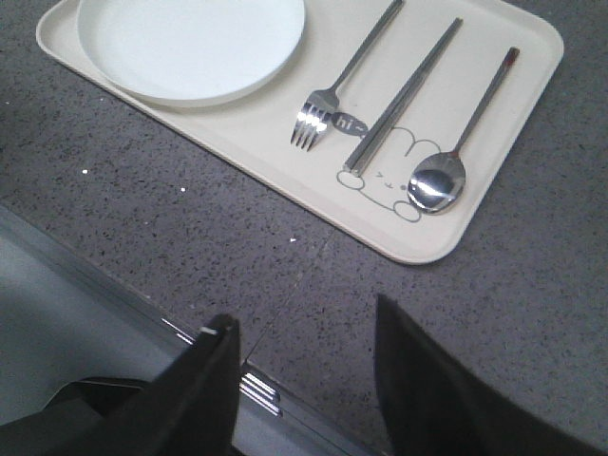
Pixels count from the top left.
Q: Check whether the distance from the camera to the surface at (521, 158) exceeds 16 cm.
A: Yes.
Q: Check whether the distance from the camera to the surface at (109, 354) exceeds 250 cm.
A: No.
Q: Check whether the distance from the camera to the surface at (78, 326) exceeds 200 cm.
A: No.
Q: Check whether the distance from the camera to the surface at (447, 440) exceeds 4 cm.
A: Yes.
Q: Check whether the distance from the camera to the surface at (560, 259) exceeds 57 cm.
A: No.
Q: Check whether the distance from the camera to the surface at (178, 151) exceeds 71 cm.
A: No.
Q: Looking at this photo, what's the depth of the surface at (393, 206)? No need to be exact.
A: Looks like 34 cm.
